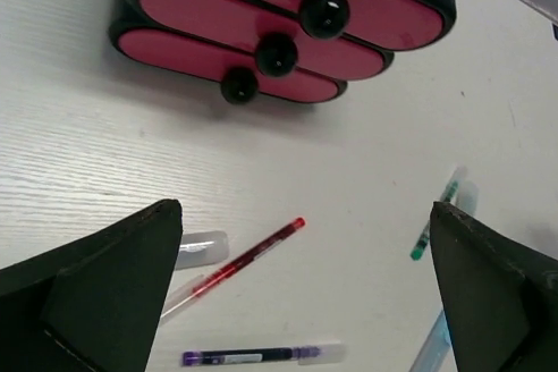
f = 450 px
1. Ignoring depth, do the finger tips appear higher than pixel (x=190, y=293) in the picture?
Yes.
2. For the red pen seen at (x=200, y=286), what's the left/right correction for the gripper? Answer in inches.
Roughly 3.3 in to the left for the red pen seen at (x=200, y=286).
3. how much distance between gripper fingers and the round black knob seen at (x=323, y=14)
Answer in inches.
About 5.6 in straight-line.
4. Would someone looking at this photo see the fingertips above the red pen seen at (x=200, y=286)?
Yes.
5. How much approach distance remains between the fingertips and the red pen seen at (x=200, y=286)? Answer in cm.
The red pen seen at (x=200, y=286): 5.5 cm.
